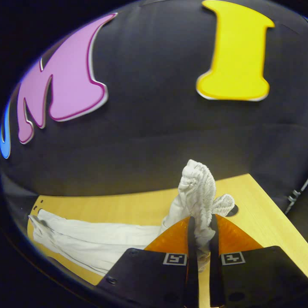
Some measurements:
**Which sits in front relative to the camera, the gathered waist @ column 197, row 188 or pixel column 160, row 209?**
The gathered waist @ column 197, row 188 is the nearer one.

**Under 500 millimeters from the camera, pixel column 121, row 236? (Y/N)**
Y

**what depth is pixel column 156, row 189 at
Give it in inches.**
It's 16.4 inches away.

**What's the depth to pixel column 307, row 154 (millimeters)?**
223 millimeters, roughly.

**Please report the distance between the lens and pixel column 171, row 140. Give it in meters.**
The depth is 0.289 meters.

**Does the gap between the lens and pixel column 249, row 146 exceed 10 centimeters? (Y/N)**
Y

